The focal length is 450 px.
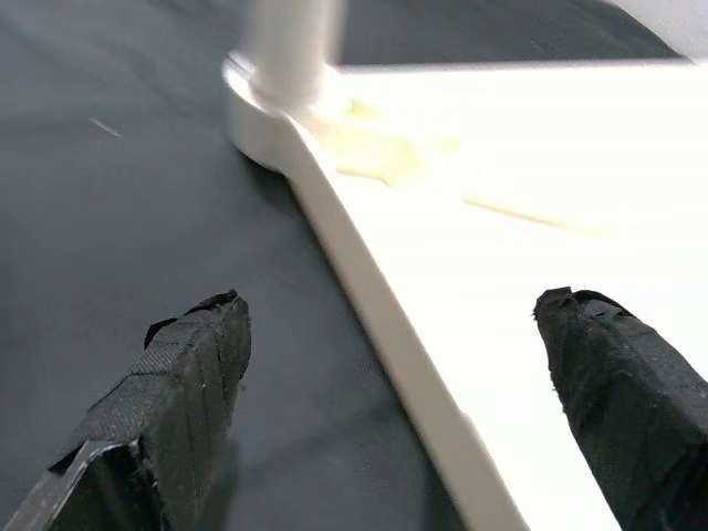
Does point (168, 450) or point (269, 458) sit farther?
point (269, 458)

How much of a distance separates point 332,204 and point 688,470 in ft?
0.425

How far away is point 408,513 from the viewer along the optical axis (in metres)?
0.130

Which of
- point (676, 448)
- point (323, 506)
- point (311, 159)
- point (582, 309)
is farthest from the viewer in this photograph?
point (311, 159)

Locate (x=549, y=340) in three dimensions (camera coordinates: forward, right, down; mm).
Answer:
(97, 42, 16)

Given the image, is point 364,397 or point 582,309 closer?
point 582,309

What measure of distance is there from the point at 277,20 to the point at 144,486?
161 millimetres

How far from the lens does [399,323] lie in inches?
5.44

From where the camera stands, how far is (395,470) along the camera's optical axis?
13.7 cm

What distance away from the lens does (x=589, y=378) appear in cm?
8.1

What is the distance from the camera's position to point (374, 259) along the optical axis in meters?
0.146

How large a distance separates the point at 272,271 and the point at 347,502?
0.284ft

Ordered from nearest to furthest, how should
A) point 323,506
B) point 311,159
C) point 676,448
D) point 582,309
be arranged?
1. point 676,448
2. point 582,309
3. point 323,506
4. point 311,159

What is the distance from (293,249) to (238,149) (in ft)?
0.212

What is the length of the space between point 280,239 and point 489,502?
12.2 cm

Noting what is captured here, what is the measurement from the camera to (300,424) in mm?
139

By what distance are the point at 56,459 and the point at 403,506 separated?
0.333 ft

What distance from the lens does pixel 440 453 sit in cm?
13.3

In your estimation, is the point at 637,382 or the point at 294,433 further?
the point at 294,433

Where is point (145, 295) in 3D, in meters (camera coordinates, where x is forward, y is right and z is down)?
(0.157, -0.075, 0.010)

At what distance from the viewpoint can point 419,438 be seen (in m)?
0.143

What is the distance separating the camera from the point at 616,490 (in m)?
0.074

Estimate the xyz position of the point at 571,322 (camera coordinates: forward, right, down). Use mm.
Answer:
(88, 43, 11)
